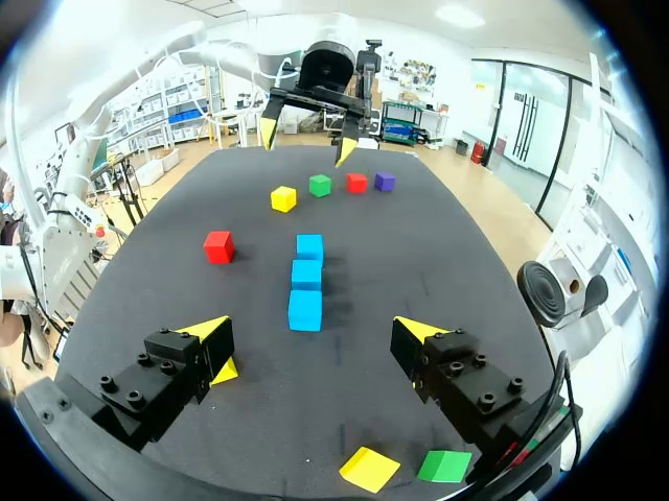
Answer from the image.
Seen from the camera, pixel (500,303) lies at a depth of 0.223 meters.
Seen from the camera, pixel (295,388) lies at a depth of 0.161 meters.
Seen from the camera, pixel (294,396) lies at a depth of 0.155 meters.
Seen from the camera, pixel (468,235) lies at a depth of 0.334 meters.
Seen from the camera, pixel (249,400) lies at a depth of 0.148 meters.
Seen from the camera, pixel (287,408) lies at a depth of 0.146 meters.
